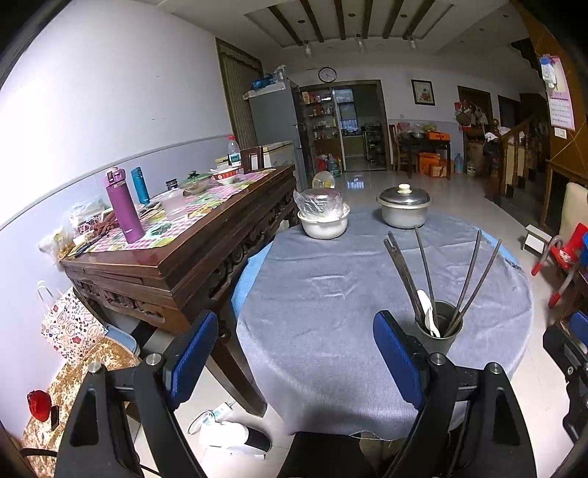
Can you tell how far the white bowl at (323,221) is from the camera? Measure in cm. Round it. Roughly 71 centimetres.
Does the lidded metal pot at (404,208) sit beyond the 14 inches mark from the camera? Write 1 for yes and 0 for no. 1
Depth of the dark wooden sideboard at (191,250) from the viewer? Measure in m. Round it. Looks like 0.45 metres.
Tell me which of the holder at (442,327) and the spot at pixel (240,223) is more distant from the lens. The spot at pixel (240,223), it's more distant.
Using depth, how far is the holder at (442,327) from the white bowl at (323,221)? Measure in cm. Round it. Best guess: 49 centimetres.
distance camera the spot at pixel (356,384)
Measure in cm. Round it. 31 centimetres, roughly.
